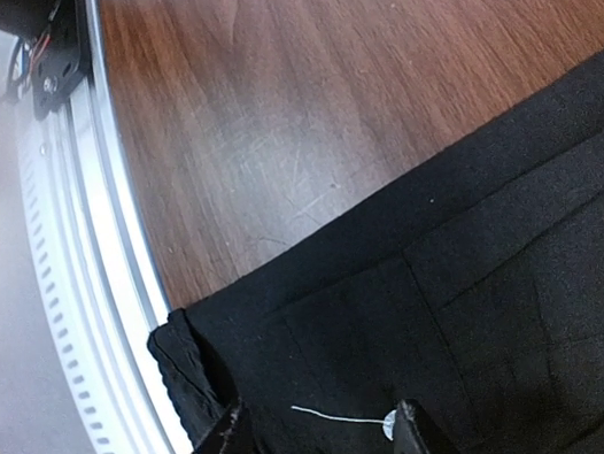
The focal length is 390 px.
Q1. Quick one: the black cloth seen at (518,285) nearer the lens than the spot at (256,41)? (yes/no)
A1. yes

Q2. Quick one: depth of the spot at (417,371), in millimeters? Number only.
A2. 123

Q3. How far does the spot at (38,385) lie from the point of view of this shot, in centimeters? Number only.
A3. 25.0

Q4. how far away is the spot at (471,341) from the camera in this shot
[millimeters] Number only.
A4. 115

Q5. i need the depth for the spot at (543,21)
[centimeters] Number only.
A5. 10.5

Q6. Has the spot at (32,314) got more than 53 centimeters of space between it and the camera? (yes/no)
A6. no

